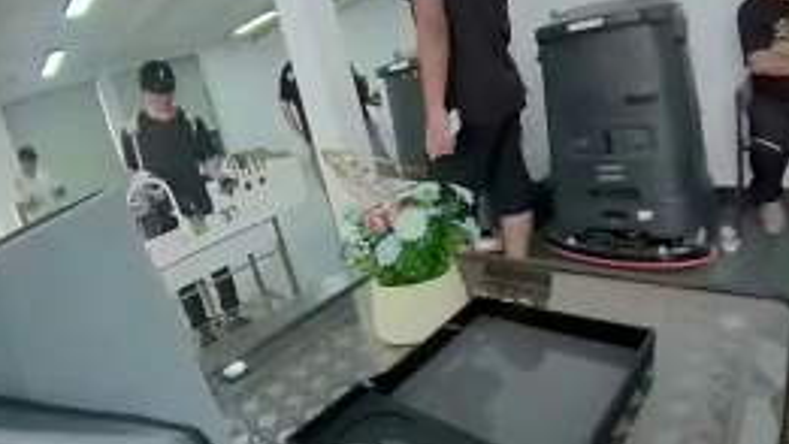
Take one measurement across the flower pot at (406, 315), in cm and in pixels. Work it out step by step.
Physical size: about 11.6 cm
Opposite edges: (374, 319), (465, 298)
Size in pixels = sqrt((465 - 374)^2 + (319 - 298)^2) = 93 px
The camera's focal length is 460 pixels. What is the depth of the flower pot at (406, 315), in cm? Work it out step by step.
Depth = focal length * physical size / size in pixels = 460 * 11.6 / 93 = 57.4 cm
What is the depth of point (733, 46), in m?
1.689
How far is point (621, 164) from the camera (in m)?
1.616
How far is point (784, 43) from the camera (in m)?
1.377
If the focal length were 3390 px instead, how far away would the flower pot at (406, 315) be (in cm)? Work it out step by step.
Depth = focal length * physical size / size in pixels = 3390 * 11.6 / 93 = 422.8 cm
